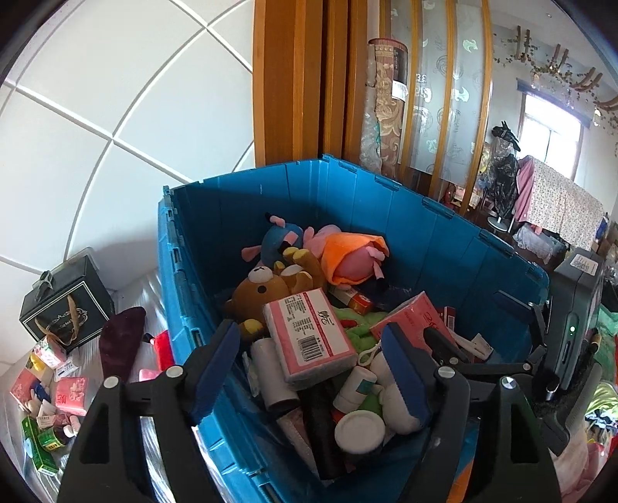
- How wide is the pink-and-white box at [312, 343] from the gripper's point of view? Give it in meters.
- 0.082 meters
- Report the depth value at the pink-and-white box at [312, 343]. Give it in meters.
- 0.261 meters
